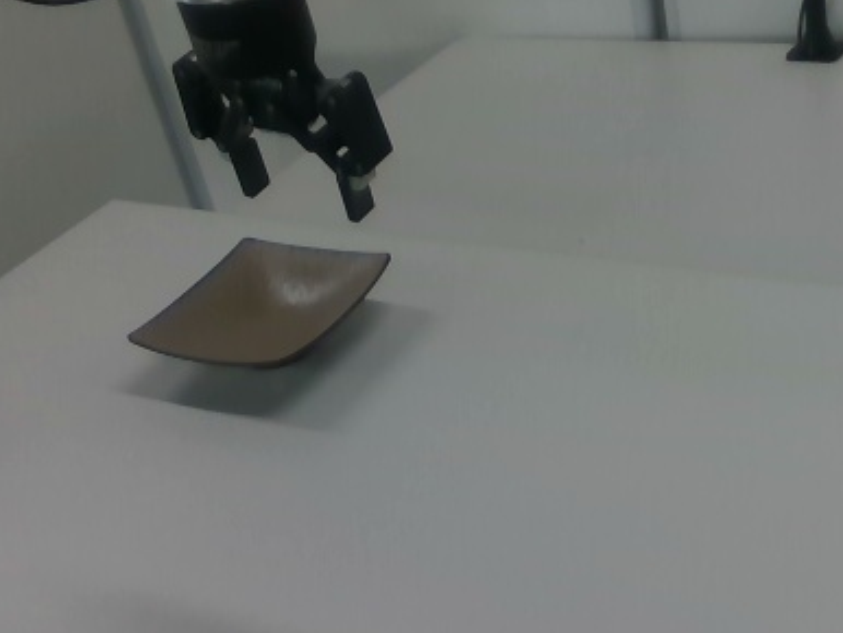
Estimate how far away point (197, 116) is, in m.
0.890
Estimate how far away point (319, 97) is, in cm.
82.6
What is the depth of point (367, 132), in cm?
84.3
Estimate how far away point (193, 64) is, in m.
0.869
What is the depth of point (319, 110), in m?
0.849
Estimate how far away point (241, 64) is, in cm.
79.9
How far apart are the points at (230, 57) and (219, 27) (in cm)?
2.0
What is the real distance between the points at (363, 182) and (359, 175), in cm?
0.9
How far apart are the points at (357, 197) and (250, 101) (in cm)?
9.1
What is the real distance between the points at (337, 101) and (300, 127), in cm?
4.1
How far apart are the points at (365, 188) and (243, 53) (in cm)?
12.2
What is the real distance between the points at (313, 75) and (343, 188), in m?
0.077
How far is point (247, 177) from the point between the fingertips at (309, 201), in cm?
4.7
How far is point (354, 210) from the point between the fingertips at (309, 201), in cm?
5.1
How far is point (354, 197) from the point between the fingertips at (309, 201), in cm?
5.4
